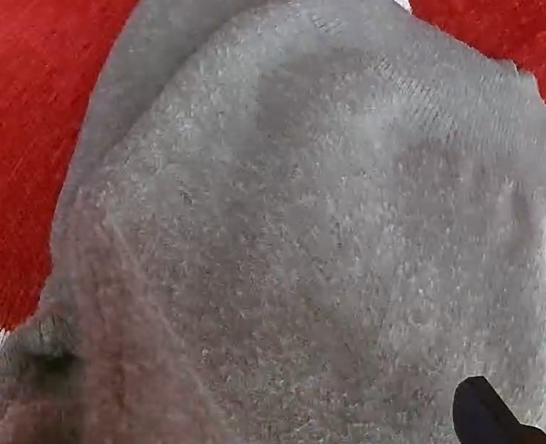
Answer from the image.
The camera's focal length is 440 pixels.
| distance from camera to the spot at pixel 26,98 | 12.7 centimeters |
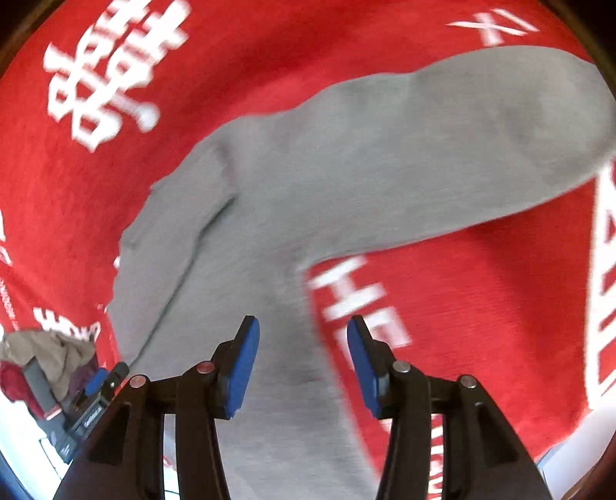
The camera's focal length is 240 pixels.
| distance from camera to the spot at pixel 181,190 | 24.6 centimeters |
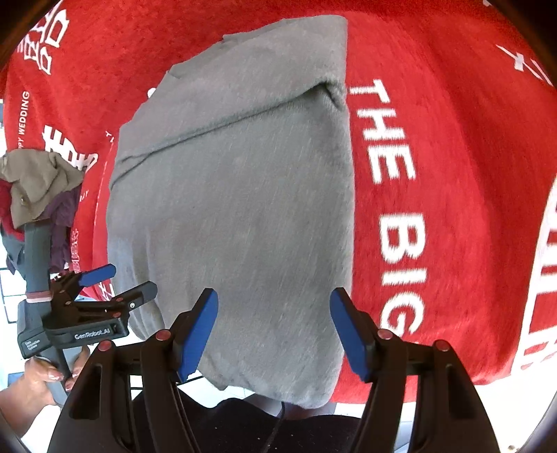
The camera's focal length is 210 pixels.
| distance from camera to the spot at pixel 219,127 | 19.3 centimeters |
